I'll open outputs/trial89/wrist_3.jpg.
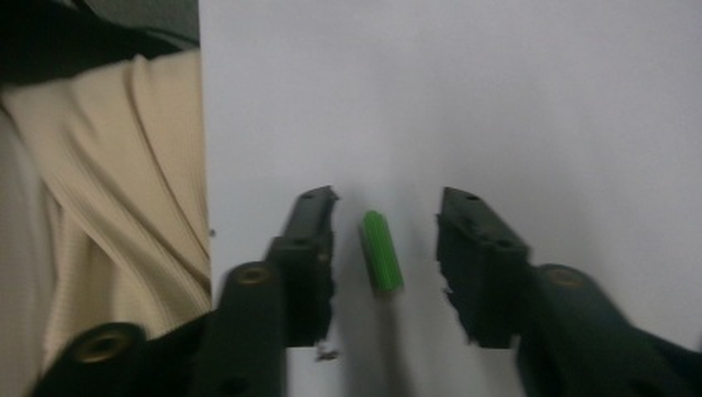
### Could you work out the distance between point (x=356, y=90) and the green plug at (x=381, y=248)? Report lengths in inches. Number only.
2.5

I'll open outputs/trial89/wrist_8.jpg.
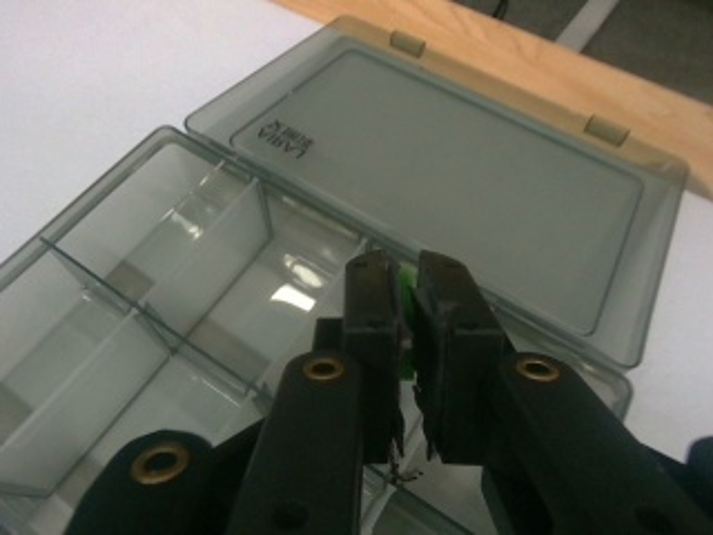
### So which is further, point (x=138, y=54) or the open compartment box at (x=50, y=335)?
point (x=138, y=54)

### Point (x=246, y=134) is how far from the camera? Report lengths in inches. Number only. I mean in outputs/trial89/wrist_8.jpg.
8.5

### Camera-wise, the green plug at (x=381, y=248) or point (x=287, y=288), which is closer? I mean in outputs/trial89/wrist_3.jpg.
point (x=287, y=288)

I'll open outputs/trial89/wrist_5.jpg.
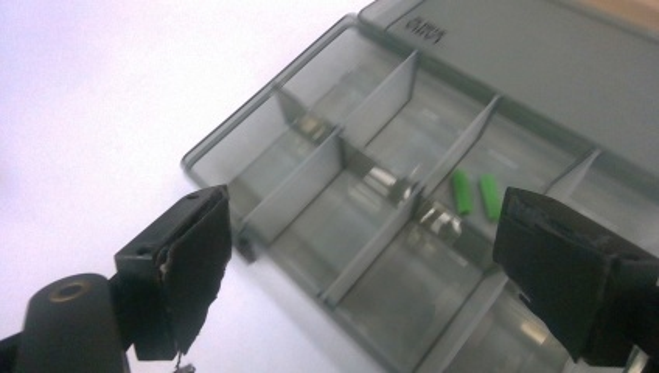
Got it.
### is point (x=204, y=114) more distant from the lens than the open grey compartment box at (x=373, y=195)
yes

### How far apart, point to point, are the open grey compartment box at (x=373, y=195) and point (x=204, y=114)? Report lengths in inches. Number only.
5.1

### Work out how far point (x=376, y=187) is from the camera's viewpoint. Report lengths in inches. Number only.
7.6

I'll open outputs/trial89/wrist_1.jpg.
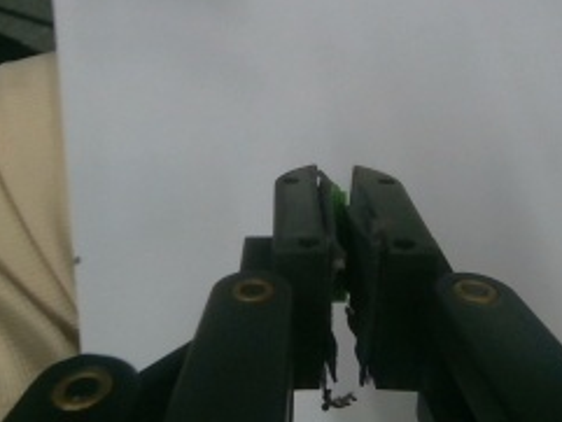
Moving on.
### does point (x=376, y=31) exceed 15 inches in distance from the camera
no

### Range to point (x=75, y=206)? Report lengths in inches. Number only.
7.1

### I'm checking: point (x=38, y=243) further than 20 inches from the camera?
no

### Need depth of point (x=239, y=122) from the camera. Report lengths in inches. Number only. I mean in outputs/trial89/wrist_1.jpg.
7.4

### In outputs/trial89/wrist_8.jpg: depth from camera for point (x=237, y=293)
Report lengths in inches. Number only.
8.0

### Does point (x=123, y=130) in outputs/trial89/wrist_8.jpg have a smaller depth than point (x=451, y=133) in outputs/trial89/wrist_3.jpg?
no

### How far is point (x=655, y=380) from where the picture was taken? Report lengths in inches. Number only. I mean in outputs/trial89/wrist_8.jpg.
7.6

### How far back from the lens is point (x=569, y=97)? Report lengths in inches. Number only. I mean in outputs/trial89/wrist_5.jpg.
7.8

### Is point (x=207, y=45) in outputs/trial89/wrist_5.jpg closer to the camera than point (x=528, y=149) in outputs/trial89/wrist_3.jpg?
no

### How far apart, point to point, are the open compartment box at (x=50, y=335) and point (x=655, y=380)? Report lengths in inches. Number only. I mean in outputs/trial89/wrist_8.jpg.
9.6

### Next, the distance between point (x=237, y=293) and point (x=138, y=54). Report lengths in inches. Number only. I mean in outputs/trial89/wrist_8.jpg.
6.5

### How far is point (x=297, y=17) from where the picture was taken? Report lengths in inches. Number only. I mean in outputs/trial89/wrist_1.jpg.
7.9

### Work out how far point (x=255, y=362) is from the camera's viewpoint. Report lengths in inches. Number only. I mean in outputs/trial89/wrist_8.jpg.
7.4

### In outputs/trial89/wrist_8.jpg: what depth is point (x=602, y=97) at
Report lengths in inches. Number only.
11.8

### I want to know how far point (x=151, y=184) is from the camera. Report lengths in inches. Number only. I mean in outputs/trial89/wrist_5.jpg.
8.4

